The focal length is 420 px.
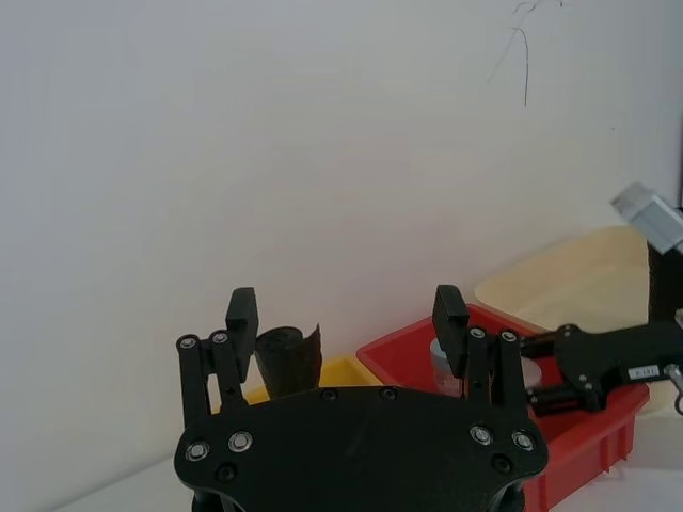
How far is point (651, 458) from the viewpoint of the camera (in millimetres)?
379

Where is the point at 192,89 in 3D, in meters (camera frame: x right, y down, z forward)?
(-0.154, -0.178, 0.432)

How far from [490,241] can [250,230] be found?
38.8 centimetres

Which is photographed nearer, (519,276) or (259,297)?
(259,297)

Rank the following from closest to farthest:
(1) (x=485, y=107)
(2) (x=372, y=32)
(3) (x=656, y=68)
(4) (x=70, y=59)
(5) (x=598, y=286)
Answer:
(4) (x=70, y=59) < (2) (x=372, y=32) < (1) (x=485, y=107) < (5) (x=598, y=286) < (3) (x=656, y=68)

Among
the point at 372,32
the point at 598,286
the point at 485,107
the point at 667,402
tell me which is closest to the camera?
the point at 667,402

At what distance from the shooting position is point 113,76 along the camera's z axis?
1.308 feet

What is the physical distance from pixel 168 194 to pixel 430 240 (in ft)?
1.173

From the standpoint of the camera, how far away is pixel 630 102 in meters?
0.773

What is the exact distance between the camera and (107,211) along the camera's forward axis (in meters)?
0.421

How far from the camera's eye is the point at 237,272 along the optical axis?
1.618 feet

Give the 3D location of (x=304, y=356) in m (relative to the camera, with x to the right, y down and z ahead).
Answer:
(-0.033, 0.083, 0.367)

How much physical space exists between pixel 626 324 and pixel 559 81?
395 mm

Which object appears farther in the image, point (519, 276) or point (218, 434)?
point (519, 276)

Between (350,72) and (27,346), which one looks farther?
(350,72)

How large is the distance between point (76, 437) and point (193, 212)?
279mm

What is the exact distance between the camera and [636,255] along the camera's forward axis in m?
0.697

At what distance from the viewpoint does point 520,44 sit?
24.46 inches

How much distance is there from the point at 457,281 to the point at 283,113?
0.360 metres

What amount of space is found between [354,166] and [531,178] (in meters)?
0.334

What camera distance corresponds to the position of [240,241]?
487mm

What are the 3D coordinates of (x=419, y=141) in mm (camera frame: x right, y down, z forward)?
(106, -163, 572)

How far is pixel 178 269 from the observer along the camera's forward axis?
1.520 ft
